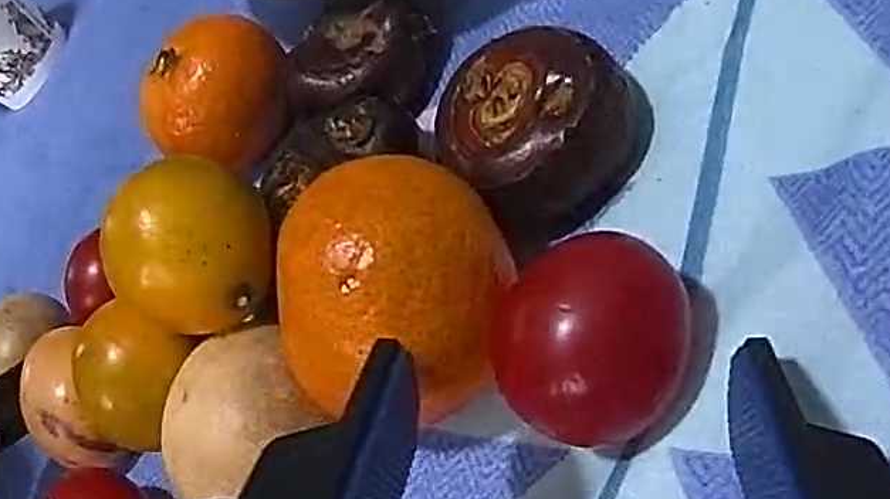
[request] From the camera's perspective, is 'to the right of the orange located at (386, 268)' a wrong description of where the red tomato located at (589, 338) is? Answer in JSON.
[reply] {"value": "no"}
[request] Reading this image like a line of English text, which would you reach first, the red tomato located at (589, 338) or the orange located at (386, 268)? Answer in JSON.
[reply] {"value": "the orange"}
